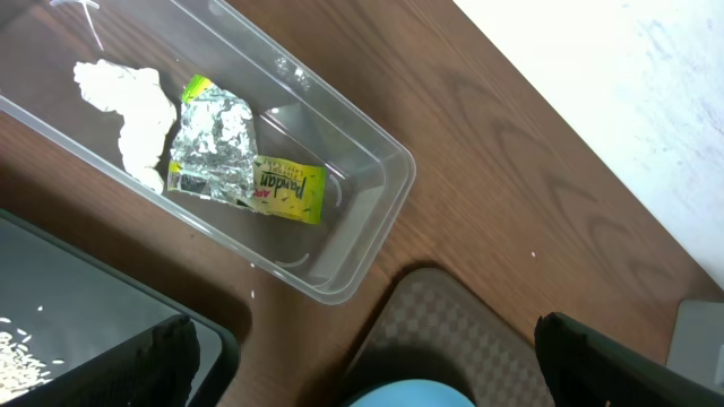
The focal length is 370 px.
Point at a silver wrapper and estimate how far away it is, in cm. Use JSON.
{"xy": [215, 141], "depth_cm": 29.7}
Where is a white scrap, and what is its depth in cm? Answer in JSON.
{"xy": [119, 88], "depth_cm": 27.1}
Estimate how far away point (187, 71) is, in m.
0.319
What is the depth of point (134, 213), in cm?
28.9
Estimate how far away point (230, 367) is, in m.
0.287
